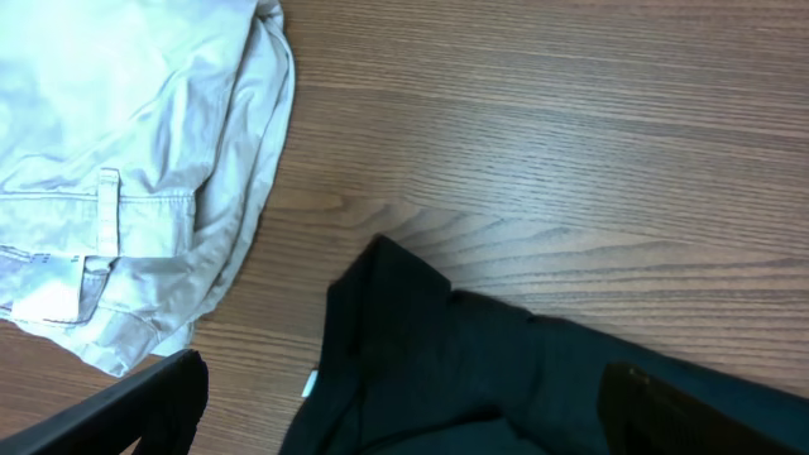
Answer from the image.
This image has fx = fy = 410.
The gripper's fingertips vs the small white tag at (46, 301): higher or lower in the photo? Lower
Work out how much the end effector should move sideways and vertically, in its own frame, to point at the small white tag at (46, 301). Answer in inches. 8.8 inches to the left, 3.2 inches down
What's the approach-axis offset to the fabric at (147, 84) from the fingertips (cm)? 20.1 centimeters
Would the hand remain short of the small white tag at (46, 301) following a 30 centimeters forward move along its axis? No
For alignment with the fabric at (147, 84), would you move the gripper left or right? Left
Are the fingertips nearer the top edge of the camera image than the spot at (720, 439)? Yes
